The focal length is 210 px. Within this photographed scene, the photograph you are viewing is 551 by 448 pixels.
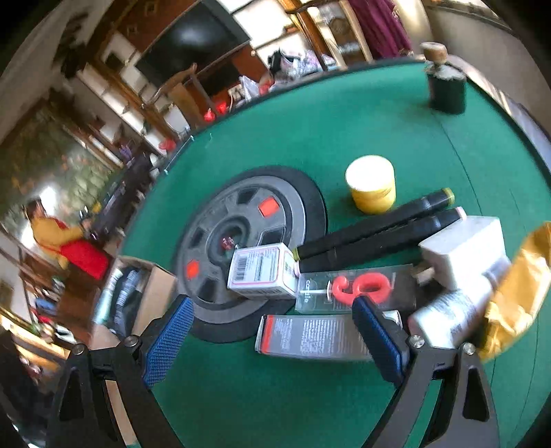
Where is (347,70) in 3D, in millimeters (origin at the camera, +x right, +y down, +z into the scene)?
(165, -368, 335)

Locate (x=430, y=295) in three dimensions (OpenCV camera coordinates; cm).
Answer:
(10.4, 3.8, 10.7)

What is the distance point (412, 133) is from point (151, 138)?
3.268 m

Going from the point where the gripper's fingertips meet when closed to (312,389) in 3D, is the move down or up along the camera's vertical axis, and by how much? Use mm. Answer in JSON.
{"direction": "down", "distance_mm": 73}

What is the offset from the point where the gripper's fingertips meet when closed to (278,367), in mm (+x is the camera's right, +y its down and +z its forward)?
(4, 66, 16)

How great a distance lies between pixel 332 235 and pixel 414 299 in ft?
0.268

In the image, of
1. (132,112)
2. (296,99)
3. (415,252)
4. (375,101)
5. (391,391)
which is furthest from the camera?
(132,112)

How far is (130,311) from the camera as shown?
261 mm

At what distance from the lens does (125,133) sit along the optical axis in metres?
2.449

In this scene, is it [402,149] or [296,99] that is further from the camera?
[296,99]

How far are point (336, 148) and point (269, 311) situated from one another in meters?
0.199

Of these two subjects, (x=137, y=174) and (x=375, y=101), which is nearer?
(x=375, y=101)

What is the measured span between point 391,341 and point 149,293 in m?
0.254

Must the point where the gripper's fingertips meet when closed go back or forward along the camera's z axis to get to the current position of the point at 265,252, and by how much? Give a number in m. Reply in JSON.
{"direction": "forward", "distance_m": 0.034}

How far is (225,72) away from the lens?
5.401 ft

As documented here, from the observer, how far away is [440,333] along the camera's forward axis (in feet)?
0.248

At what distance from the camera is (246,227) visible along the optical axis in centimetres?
24.1

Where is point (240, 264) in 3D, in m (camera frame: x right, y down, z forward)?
(-0.026, 0.021, 0.170)

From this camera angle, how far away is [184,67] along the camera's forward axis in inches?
59.10

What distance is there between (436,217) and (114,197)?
1.904m

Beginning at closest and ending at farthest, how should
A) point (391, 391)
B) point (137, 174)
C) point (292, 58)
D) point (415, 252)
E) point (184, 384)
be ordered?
point (391, 391)
point (415, 252)
point (184, 384)
point (292, 58)
point (137, 174)

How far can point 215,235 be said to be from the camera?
0.868 feet

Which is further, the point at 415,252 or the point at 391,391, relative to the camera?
the point at 415,252

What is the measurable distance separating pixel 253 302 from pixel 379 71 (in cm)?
46.8

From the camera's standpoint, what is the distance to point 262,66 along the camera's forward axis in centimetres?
156.4

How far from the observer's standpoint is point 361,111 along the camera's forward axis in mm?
246

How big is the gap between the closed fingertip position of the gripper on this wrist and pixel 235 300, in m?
0.083
